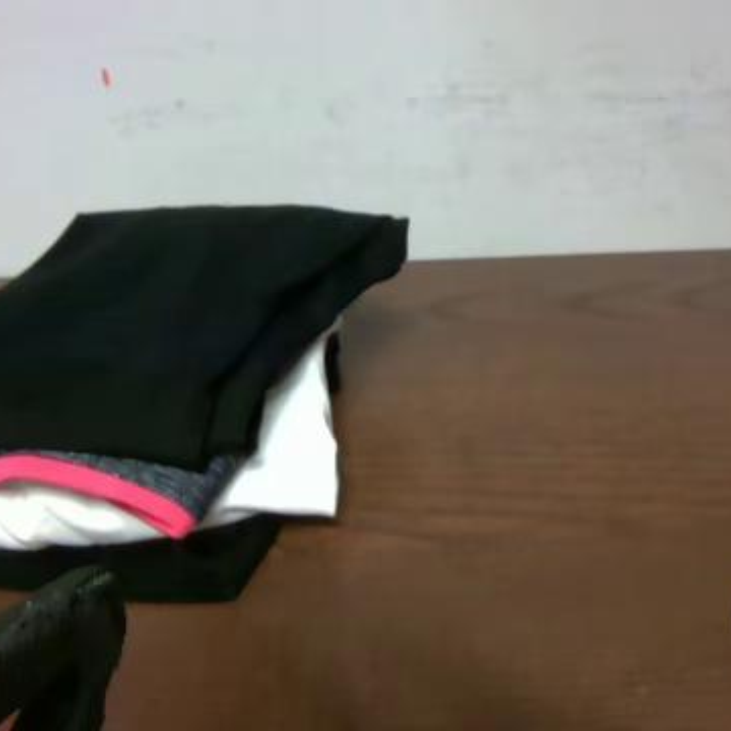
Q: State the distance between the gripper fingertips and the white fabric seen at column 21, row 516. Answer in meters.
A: 0.264
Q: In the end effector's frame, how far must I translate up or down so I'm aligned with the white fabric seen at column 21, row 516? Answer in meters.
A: 0.112 down
